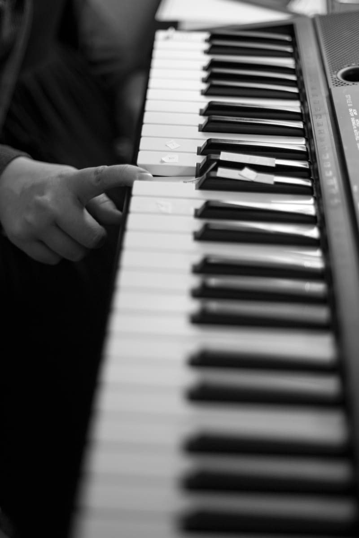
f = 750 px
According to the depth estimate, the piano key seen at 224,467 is 39.7cm from the camera.
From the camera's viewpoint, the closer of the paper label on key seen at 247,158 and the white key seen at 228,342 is the white key.
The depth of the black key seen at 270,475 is 39.6cm.
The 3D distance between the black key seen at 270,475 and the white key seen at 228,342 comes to 7.8cm.
